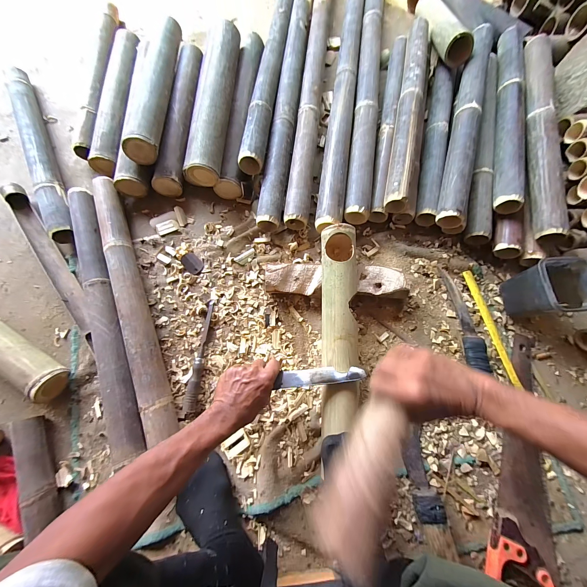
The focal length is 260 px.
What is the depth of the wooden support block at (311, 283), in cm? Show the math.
Edges: (264, 279), (406, 281)
Real span: about 33.8 cm
Span in pixels = sqrt((406 - 264)^2 + (281 - 279)^2) = 142 px
Depth = focal length * real span / span in pixels = 260 * 33.8 / 142 = 61.9 cm
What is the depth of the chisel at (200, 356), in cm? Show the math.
Edges: (210, 300), (186, 420)
Real span: about 27.7 cm
Span in pixels = sqrt((210 - 186)^2 + (420 - 300)^2) = 122 px
Depth = focal length * real span / span in pixels = 260 * 27.7 / 122 = 59.0 cm
